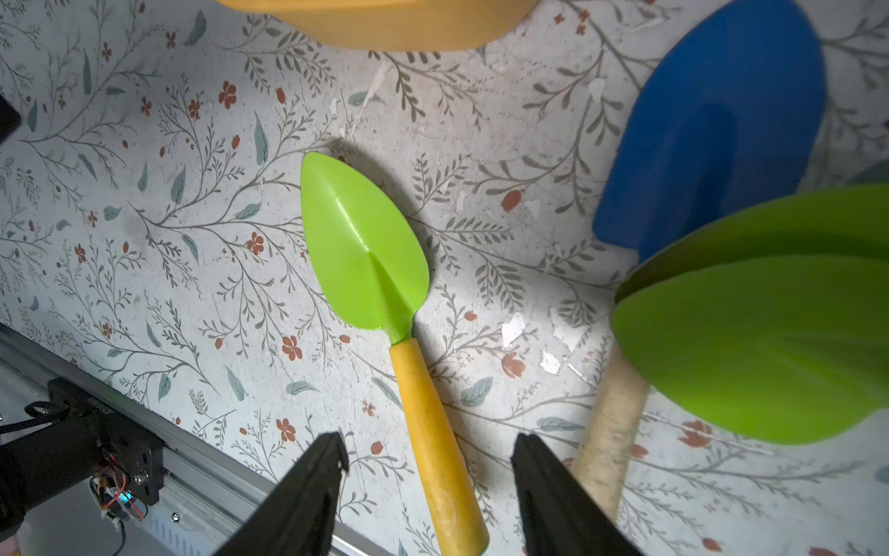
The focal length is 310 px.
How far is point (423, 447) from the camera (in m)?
0.162
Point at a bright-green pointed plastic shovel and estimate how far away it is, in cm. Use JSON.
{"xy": [366, 253], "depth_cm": 18.8}
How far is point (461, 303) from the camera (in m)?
0.174
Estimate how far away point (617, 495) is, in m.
0.129
